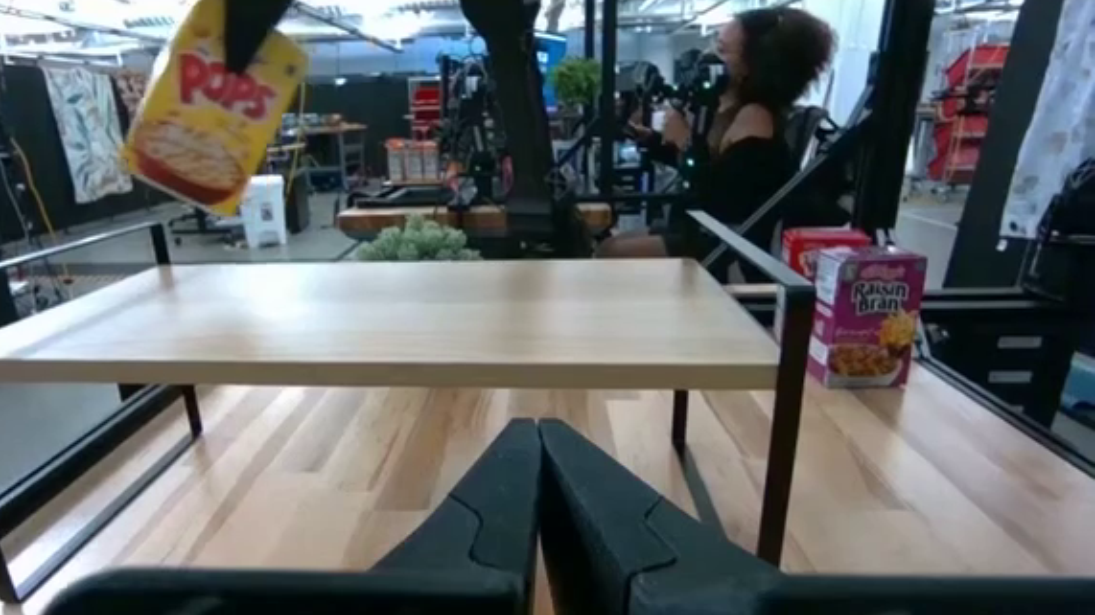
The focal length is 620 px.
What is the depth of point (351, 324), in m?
0.334
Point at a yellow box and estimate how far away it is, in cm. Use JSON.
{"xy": [206, 123], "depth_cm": 39.0}
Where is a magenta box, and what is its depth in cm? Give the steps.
Location: (871, 276)
Opposite edges: (860, 385), (872, 247)
Apparent size = sqrt((872 - 860)^2 + (385 - 247)^2) = 139 px
True size ≈ 12.7 cm
Distance = focal length * true size / apparent size = 620 * 12.7 / 139 = 56.6 cm
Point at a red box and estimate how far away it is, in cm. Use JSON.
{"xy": [808, 240], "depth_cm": 62.7}
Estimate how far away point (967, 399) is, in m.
0.543
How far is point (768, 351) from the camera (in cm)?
27.0
